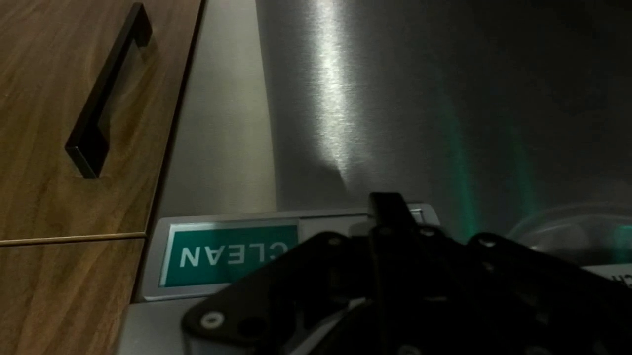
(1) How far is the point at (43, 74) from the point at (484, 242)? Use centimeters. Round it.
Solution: Around 42 cm
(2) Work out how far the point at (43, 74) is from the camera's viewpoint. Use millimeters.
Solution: Around 355 mm
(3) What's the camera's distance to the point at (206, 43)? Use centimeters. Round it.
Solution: Around 37 cm
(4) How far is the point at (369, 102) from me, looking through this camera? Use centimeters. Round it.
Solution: Around 32 cm
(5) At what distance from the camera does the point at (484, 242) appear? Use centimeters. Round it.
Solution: Around 12 cm
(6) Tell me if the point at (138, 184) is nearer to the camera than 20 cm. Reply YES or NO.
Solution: NO
